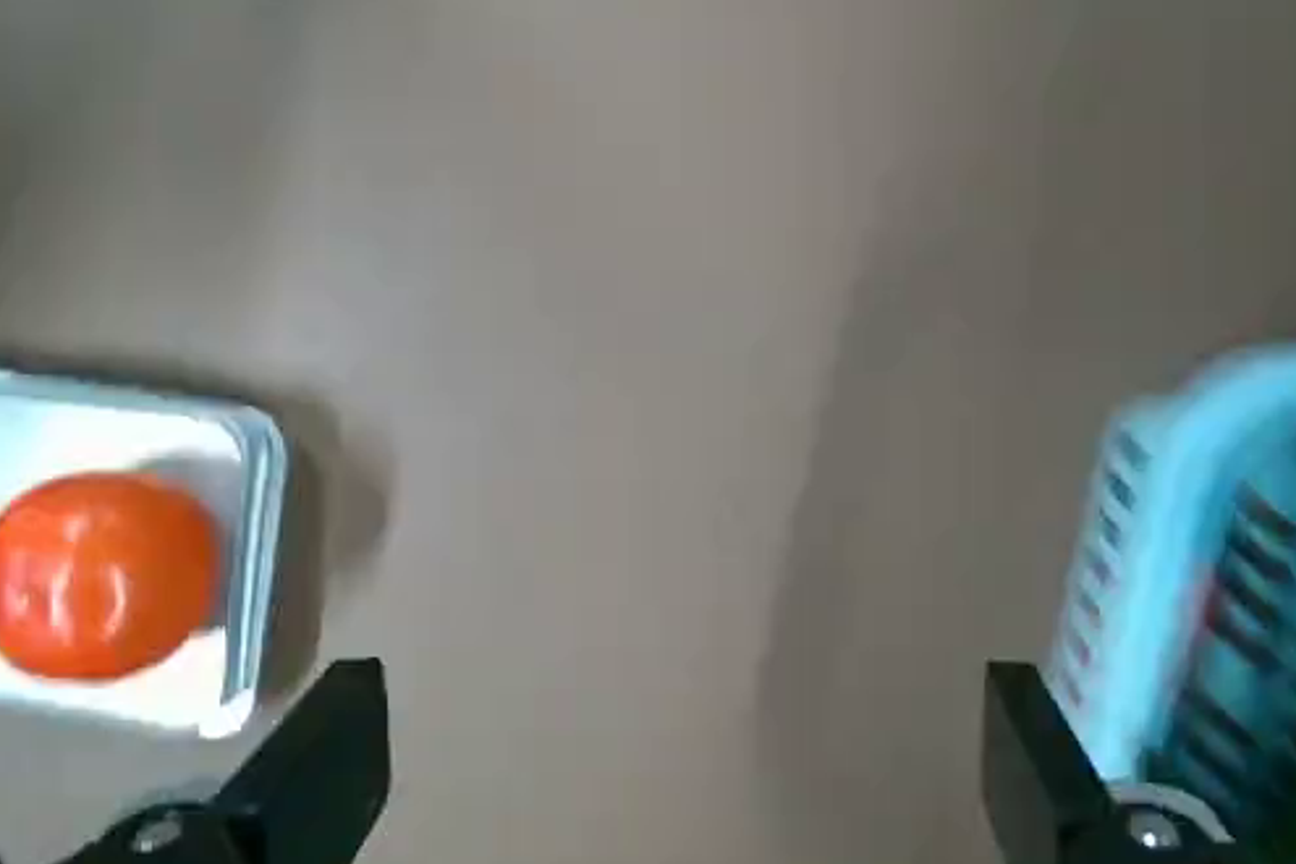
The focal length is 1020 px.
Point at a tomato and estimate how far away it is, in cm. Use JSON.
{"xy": [100, 561], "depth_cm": 38.3}
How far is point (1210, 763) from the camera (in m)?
0.438
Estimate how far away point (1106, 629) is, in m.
0.314
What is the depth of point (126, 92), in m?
0.485
